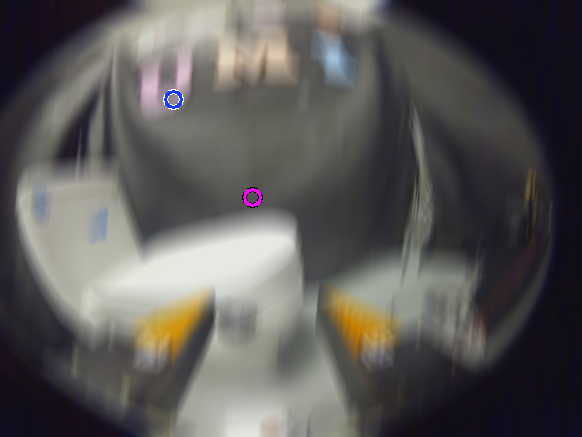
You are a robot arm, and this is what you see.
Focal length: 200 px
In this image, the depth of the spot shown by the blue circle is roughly 23 in.
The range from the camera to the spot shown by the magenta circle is 29 in.
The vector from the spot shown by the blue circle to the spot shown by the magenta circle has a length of 25 in.
